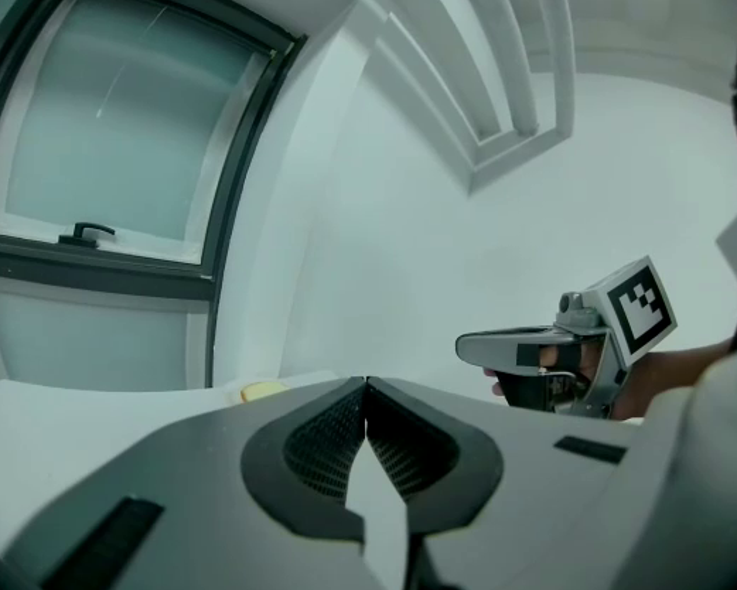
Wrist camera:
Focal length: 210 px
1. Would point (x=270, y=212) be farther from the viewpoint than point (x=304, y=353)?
No
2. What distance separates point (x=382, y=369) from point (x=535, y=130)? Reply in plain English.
The Euclidean distance from point (x=382, y=369) to point (x=535, y=130) measures 143.8 centimetres.
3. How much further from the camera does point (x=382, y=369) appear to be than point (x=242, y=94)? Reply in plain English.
Seen from the camera, point (x=382, y=369) lies further off than point (x=242, y=94) by about 46.1 centimetres.
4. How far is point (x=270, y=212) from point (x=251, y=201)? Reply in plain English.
Point (x=251, y=201) lies at a distance from point (x=270, y=212) of about 12.7 centimetres.
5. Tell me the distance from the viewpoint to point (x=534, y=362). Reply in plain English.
Point (x=534, y=362) lies at roughly 14.3 centimetres from the camera.
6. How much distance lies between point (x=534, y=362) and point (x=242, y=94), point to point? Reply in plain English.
Going straight from point (x=534, y=362) to point (x=242, y=94) covers 87.7 centimetres.
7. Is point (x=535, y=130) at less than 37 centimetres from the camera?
No
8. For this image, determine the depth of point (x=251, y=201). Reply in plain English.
From the lens, point (x=251, y=201) is about 42.9 centimetres away.
